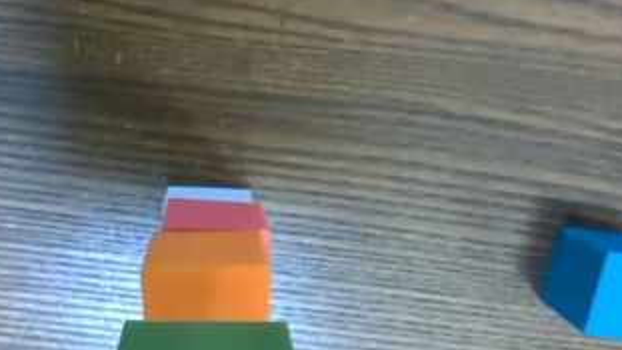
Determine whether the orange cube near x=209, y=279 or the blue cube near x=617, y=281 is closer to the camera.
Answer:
orange cube
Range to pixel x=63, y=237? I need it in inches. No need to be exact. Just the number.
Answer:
8
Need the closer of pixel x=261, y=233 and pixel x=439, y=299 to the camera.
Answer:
pixel x=261, y=233
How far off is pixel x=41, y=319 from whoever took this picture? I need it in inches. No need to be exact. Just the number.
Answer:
8
